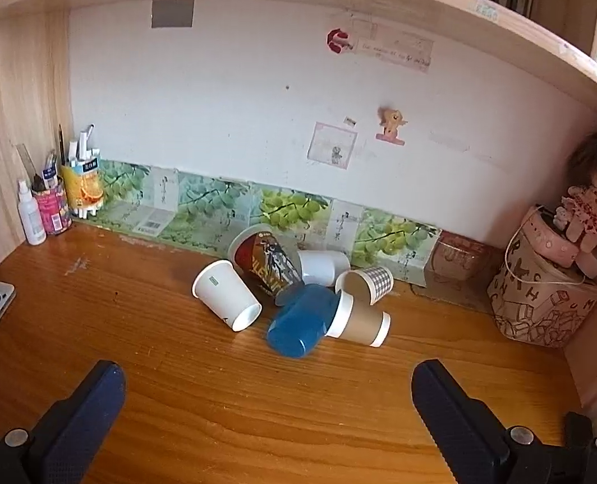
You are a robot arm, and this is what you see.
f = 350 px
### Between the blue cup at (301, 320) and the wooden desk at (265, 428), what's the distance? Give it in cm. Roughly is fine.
15

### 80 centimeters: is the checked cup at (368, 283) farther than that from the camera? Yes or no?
No.

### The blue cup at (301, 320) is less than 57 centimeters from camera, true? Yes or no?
Yes.

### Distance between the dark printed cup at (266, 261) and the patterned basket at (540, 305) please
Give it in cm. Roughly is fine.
50

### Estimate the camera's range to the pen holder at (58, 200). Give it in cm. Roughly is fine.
55

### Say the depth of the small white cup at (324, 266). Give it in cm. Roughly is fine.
56

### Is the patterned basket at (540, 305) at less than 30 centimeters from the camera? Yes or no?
No.

